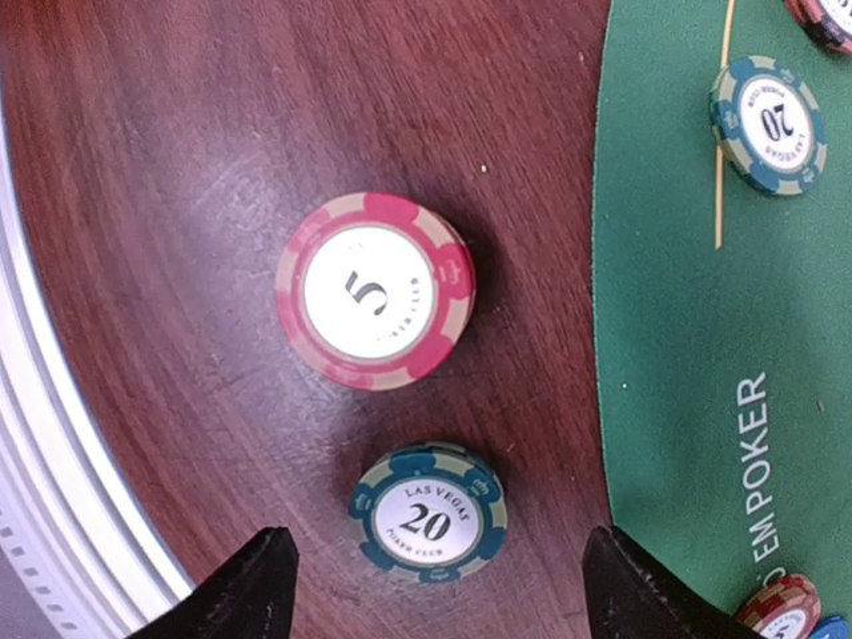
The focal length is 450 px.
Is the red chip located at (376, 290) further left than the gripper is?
yes

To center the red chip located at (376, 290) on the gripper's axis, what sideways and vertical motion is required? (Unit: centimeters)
1.3 left and 5.6 up

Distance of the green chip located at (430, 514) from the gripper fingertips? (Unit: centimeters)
1.3

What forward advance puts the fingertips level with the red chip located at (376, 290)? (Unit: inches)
0.8

